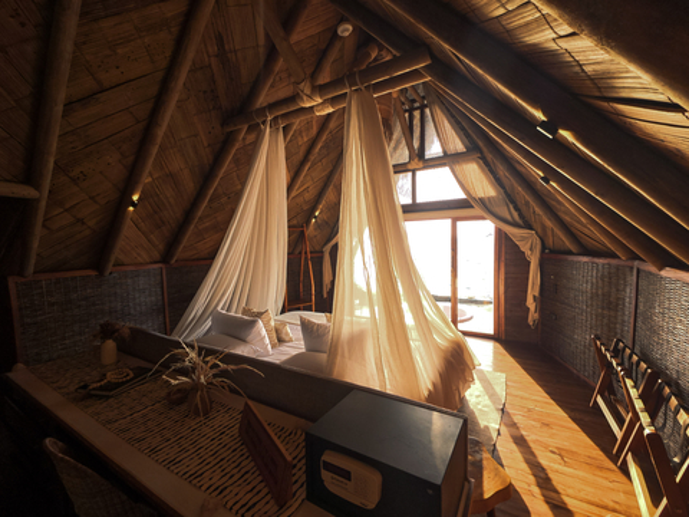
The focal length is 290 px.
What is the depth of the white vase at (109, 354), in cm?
203.5
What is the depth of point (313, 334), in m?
2.479
